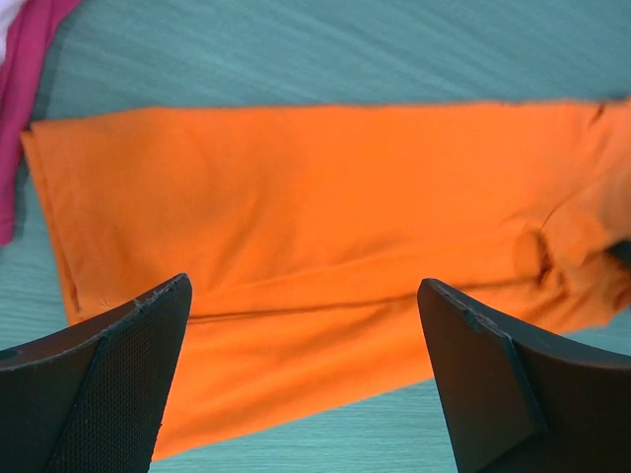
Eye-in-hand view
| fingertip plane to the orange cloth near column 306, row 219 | 101 millimeters |
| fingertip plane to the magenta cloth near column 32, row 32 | 122 millimeters |
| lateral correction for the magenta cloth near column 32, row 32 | left |
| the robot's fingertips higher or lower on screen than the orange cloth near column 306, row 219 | lower |
